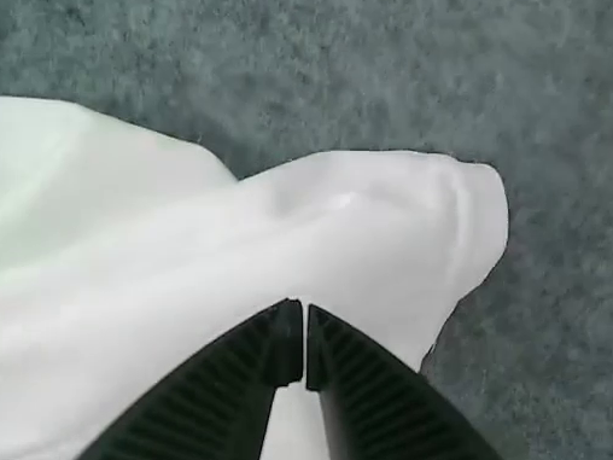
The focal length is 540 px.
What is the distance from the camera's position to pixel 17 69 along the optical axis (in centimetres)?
20.1

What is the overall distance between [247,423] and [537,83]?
19.4 centimetres

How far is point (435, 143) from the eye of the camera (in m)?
0.223

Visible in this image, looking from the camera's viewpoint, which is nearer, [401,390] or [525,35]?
[401,390]

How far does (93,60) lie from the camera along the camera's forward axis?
0.204 metres

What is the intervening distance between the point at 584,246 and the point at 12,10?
0.245 m

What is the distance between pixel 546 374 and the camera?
238 millimetres

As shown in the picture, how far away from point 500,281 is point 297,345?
13.7cm

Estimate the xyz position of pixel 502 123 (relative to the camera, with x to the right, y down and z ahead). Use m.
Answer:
(0.083, -0.045, 0.225)

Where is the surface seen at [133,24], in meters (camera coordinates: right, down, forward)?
(-0.063, -0.075, 0.204)

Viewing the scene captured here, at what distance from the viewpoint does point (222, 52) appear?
20.9 centimetres

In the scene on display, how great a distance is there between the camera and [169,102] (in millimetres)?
209

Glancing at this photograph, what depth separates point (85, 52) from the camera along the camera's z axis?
0.668 ft

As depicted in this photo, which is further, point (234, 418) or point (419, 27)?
point (419, 27)

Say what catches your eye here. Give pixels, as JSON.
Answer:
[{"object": "white shirt", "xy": [187, 242]}]

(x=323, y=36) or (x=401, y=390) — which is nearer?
(x=401, y=390)

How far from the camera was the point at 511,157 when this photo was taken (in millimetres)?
227

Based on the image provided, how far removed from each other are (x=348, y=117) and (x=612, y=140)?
0.119 m
